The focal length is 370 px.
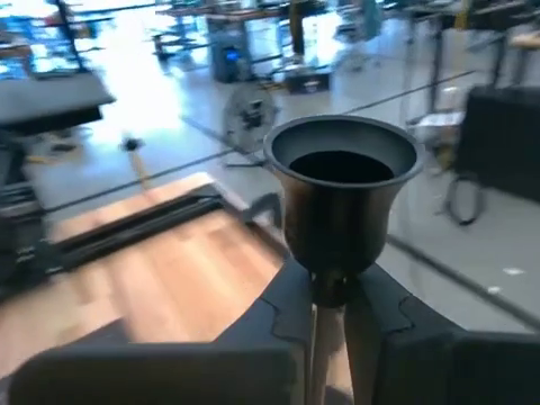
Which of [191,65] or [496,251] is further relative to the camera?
[191,65]

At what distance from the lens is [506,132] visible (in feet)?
6.52

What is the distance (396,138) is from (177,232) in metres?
0.64

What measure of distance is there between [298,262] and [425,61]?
18.437 ft

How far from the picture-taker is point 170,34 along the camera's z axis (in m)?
5.41

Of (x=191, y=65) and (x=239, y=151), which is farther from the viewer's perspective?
(x=191, y=65)

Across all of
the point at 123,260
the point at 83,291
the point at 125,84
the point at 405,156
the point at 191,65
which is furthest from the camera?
the point at 191,65

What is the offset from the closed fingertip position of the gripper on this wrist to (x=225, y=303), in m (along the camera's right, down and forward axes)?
(-0.080, 0.127, 0.423)

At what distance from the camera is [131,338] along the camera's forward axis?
491 millimetres

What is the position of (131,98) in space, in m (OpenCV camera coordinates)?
(-1.784, -1.341, 4.778)

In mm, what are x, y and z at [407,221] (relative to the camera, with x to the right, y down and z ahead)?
(787, 106, 2038)

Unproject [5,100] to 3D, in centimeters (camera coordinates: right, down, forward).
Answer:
(-78.3, -30.2, 111.0)

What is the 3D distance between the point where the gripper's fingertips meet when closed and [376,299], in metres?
0.04

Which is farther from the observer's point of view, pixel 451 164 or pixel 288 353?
pixel 451 164

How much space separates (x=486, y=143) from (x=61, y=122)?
2.15 meters

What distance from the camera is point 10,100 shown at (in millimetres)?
1105

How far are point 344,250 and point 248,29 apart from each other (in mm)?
5360

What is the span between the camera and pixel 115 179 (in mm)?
2844

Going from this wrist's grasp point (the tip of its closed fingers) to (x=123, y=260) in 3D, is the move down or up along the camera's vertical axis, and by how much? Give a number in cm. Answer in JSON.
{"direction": "down", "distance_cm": 8.1}

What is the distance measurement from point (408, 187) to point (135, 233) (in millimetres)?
2028

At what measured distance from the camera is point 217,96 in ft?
14.92

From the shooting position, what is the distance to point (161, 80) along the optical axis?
528.4 cm

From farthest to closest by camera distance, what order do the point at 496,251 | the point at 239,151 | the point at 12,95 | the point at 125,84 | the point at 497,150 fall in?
1. the point at 125,84
2. the point at 239,151
3. the point at 497,150
4. the point at 496,251
5. the point at 12,95

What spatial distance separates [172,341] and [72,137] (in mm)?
3844

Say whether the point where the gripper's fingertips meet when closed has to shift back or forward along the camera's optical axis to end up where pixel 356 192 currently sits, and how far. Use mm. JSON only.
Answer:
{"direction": "back", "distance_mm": 35}

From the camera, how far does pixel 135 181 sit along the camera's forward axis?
2.79m

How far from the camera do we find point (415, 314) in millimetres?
66
